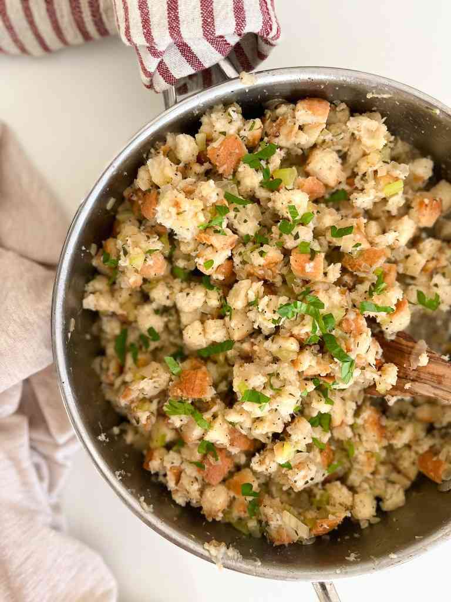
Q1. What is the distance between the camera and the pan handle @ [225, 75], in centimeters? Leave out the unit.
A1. 53.9

